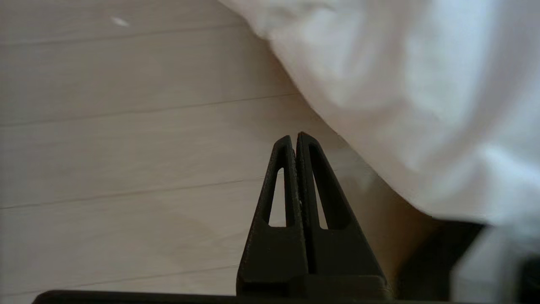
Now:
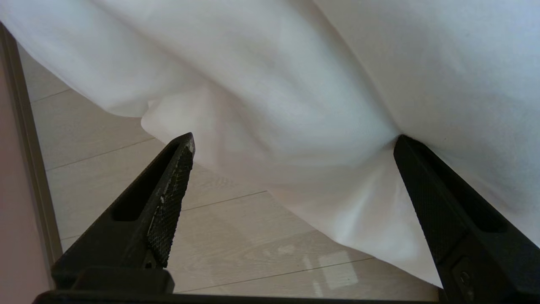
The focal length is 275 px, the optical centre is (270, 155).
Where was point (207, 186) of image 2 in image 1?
[196, 169]
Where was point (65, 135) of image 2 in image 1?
[43, 94]
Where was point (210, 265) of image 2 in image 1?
[183, 252]
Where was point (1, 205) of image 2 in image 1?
out of view
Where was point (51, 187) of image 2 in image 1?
[9, 148]
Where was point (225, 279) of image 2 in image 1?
[197, 268]
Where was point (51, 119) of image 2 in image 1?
[30, 74]
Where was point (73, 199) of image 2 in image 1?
[36, 165]
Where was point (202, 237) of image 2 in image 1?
[181, 221]
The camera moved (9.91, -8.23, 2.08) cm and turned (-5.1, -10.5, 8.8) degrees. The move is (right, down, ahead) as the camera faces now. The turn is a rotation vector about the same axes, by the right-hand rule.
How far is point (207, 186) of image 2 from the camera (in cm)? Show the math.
In image 1: (196, 169)
Lens distortion: small
With the camera's turn undone = (196, 169) rotated by (5.1, 10.5, -8.8) degrees = (249, 151)
Disparity in x = 249 - 207 = 42 px
Pixels from centre = 249 - 270 = -21 px
Depth = (focal length · move right - pixels from centre · move ahead) / disparity = (275 · 9.91 - (-21) · 2.08) / 42 = (2725.25 - (-43.68)) / 42 = 2768.93 / 42 = 65.9 cm
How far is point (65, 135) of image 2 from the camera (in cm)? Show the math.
In image 1: (43, 94)
Lens distortion: small
With the camera's turn undone = (43, 94) rotated by (5.1, 10.5, -8.8) degrees = (107, 105)
Disparity in x = 107 - 65 = 42 px
Pixels from centre = 107 - 270 = -163 px
Depth = (focal length · move right - pixels from centre · move ahead) / disparity = (275 · 9.91 - (-163) · 2.08) / 42 = (2725.25 - (-339.04)) / 42 = 3064.29 / 42 = 73.0 cm
